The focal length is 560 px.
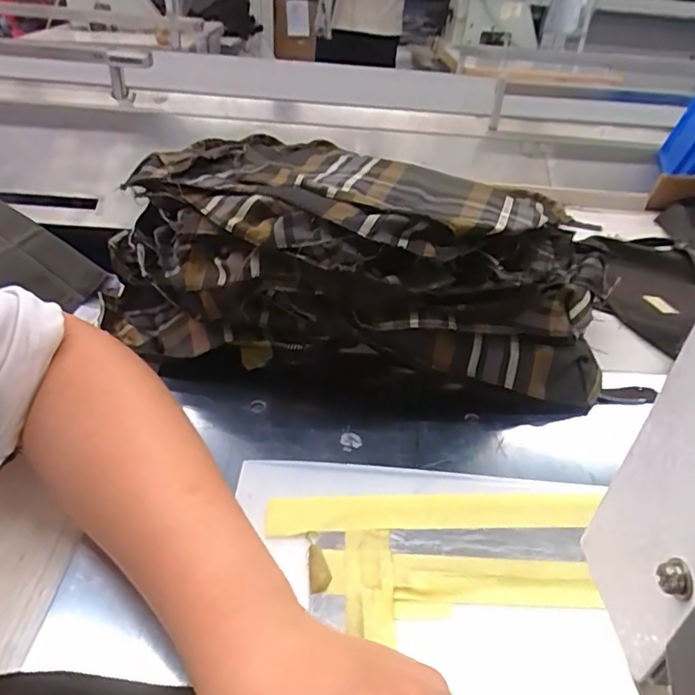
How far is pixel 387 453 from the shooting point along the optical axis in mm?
355

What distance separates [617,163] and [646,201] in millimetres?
389

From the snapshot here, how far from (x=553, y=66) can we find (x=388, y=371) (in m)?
1.40

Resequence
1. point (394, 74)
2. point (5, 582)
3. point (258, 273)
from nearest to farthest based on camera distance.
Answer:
point (5, 582), point (258, 273), point (394, 74)

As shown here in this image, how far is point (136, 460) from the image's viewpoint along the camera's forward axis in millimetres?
261

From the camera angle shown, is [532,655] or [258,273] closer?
[532,655]

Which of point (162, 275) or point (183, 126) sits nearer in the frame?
point (162, 275)

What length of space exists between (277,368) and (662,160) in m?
0.97

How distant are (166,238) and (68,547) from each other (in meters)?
0.22

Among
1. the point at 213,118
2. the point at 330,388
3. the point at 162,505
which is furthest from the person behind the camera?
the point at 213,118

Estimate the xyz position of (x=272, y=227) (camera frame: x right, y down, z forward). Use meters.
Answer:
(-0.047, -0.076, 0.354)

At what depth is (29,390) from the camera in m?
0.29

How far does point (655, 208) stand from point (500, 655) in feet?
2.17

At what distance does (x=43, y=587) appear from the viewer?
10.95 inches

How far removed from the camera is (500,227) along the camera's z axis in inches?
14.67

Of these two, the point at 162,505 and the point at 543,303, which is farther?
the point at 543,303

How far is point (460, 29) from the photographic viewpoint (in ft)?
7.00

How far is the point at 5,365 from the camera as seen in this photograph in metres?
0.28

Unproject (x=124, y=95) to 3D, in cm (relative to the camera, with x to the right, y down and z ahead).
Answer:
(-42.9, -48.5, 108.0)

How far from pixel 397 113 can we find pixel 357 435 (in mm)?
933

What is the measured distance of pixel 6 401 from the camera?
0.28 metres

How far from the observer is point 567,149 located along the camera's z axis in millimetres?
1084

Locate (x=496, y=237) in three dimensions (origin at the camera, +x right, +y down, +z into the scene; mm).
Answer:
(101, -74, 378)
